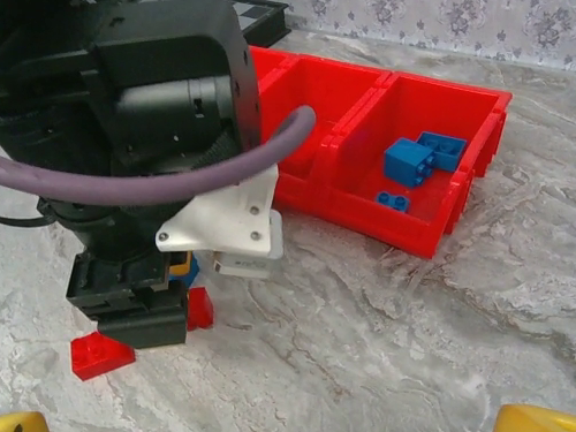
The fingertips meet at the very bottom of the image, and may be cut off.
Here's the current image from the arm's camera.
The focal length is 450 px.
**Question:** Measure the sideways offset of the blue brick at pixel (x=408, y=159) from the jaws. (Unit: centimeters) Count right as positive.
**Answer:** 14.1

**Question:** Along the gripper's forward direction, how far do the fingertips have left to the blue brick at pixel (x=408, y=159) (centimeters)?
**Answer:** 37.9

